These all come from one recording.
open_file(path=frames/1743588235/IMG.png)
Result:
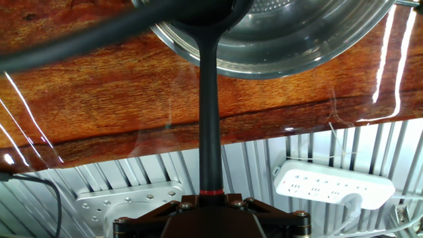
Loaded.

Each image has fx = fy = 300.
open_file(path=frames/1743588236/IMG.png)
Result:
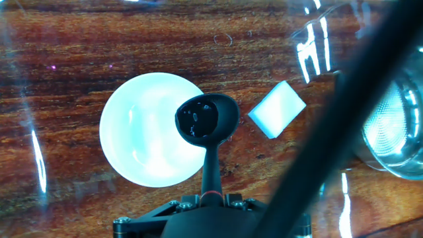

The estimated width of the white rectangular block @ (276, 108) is 7.4 centimetres.
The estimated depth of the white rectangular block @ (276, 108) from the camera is 60.1 centimetres.
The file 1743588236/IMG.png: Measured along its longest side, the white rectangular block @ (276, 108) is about 10.7 centimetres.
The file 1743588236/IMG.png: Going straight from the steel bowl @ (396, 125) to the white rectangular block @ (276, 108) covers 32.6 centimetres.
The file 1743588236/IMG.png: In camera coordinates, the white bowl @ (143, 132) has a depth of 53.9 centimetres.
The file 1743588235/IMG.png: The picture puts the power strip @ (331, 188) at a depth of 58.9 centimetres.
